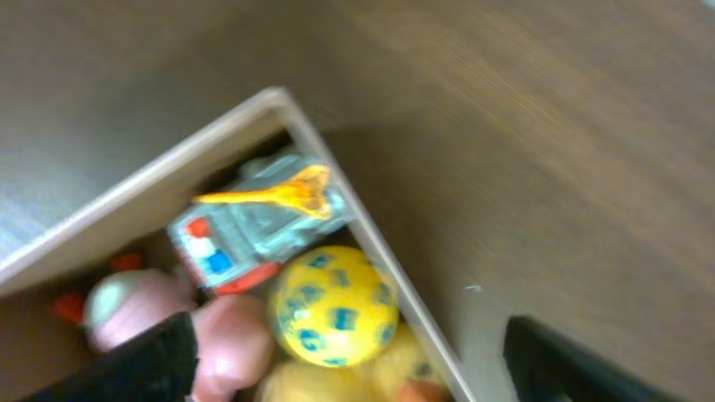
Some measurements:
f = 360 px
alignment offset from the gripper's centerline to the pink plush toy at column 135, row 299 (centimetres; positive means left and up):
(12.1, -6.2)
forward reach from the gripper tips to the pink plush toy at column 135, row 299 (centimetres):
8.5
